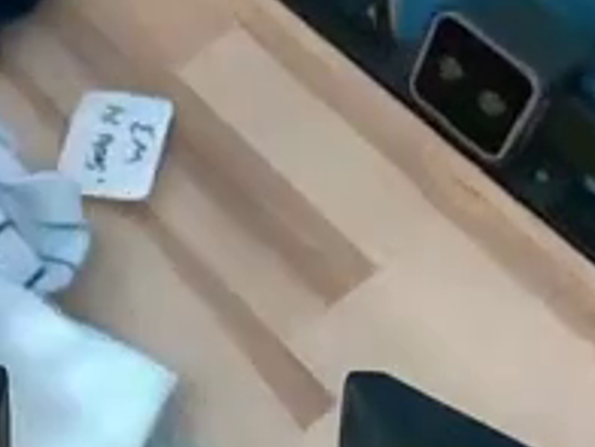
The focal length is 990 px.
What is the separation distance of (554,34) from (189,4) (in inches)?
5.49

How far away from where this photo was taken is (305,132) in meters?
0.367

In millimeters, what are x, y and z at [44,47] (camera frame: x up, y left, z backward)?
(69, 99, -376)

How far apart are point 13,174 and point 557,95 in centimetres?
17.6

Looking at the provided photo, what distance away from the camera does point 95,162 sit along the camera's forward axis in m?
0.332

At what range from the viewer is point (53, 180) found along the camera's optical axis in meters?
0.324

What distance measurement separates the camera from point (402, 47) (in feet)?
1.264

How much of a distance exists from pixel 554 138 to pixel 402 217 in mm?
54

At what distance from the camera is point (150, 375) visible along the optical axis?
287mm

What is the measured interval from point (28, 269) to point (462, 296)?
14.2 centimetres

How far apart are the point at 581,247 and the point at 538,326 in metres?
0.035

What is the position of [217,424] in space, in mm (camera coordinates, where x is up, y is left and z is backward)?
(-63, 26, -308)

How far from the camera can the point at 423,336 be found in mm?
331

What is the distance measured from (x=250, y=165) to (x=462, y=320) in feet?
0.294

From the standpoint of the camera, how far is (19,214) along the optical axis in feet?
1.031

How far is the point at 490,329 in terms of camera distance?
335 millimetres

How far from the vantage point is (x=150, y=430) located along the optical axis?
285mm

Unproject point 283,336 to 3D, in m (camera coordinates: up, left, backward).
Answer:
(-0.037, 0.006, -0.326)
